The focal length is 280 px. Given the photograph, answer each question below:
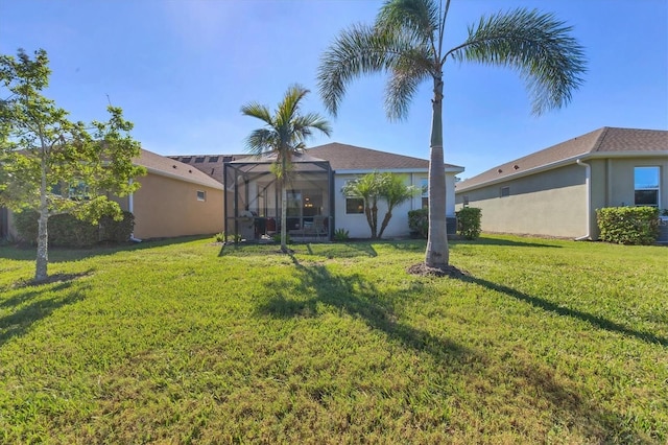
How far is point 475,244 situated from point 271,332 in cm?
844

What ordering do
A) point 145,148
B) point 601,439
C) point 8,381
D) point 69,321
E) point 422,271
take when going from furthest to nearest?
point 145,148 → point 422,271 → point 69,321 → point 8,381 → point 601,439

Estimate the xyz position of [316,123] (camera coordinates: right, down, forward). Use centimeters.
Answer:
(-52, -295, 839)

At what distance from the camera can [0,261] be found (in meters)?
7.38

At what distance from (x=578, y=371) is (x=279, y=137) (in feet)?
25.6

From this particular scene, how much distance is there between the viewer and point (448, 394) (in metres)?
2.20

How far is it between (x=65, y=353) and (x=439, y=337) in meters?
3.80

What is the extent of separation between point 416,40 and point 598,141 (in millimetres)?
11780

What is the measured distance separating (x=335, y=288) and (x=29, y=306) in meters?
4.41

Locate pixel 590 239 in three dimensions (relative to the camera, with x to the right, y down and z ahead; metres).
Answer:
(10.53, 0.71, 11.52)

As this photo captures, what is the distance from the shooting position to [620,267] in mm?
5883

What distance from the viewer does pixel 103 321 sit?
136 inches

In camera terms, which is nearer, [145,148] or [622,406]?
[622,406]

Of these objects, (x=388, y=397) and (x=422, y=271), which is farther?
(x=422, y=271)

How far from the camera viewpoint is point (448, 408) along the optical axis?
6.71 ft

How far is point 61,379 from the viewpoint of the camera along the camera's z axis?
240cm

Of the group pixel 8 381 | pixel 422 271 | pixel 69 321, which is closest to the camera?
pixel 8 381

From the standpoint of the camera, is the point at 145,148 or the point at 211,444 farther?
the point at 145,148

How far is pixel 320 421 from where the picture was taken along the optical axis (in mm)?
1946

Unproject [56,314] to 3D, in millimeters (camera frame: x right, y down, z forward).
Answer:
(-3617, 1206, 3660)

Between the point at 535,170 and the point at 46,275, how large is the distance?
18.3 meters

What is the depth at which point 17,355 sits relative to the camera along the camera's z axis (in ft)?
8.98

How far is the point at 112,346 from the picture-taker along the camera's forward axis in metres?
2.90
